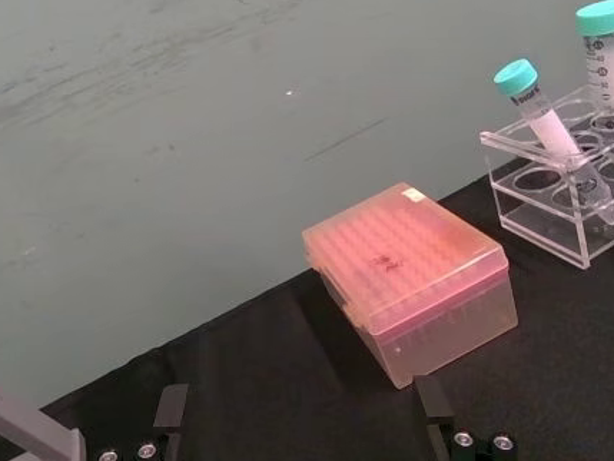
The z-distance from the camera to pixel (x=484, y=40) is 76 cm.
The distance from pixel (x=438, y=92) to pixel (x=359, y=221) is 44 cm.
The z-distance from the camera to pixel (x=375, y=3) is 68 cm.
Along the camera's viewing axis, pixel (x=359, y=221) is 38 cm out.
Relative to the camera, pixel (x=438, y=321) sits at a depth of 31 cm.
